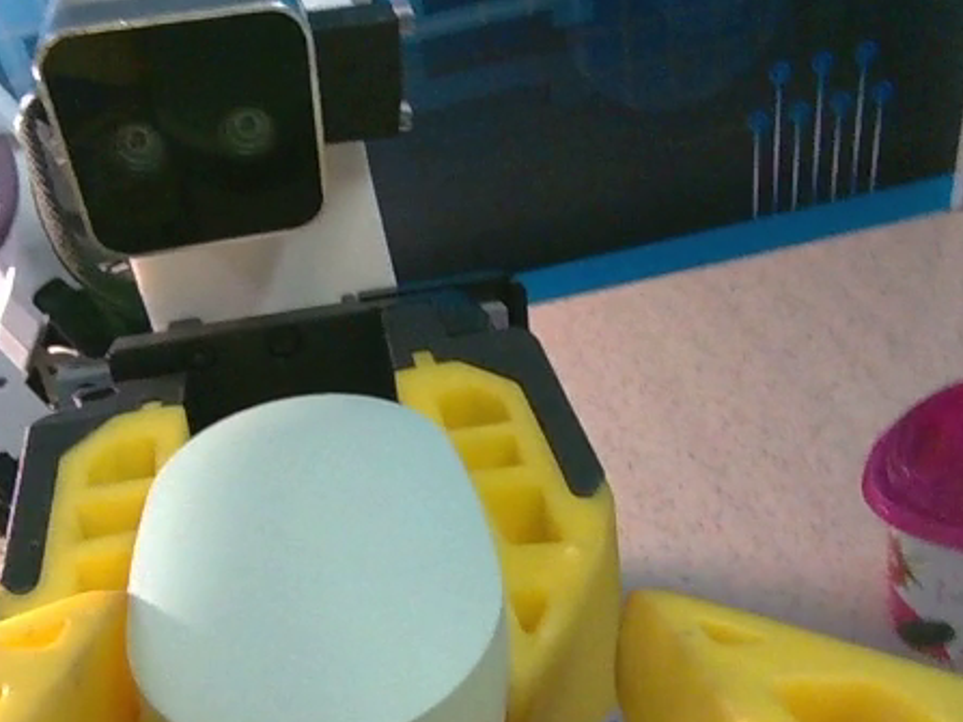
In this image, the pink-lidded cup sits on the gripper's right.
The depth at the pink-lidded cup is 356 mm.
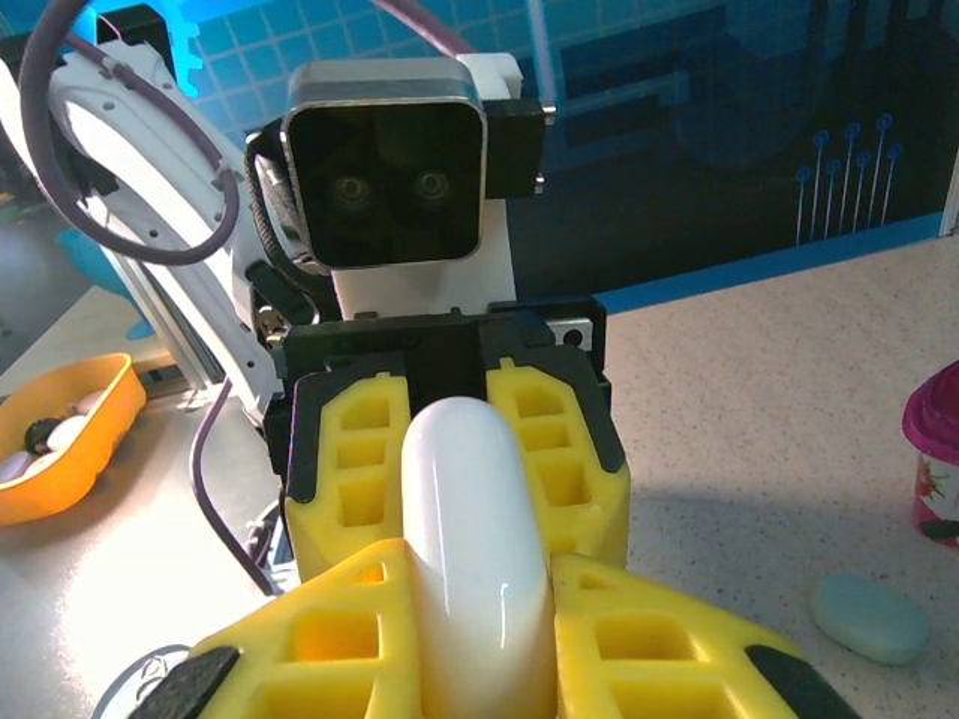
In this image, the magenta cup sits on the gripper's right.
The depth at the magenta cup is 357 mm.
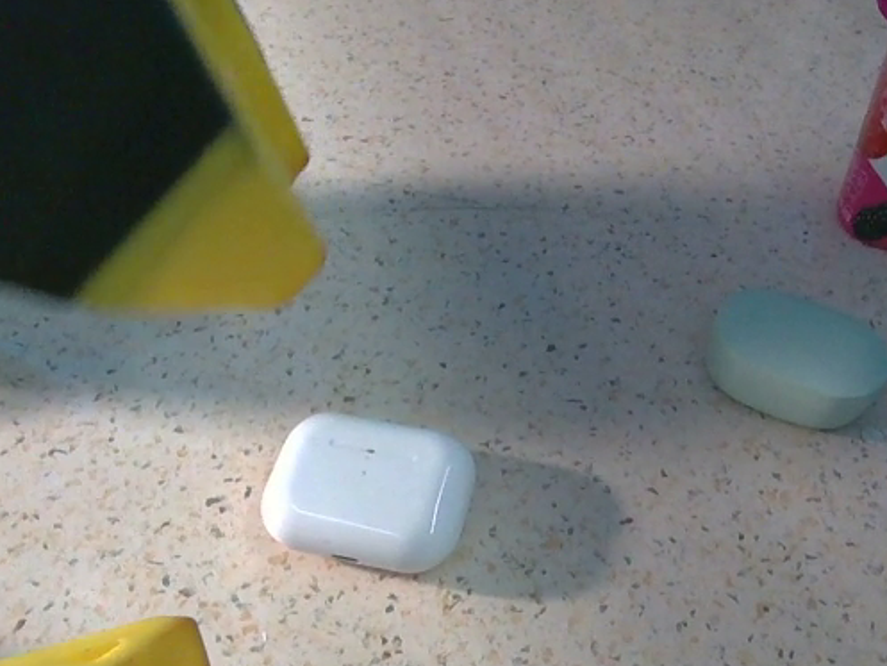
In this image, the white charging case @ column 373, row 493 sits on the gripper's left.
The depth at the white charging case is 199 mm.
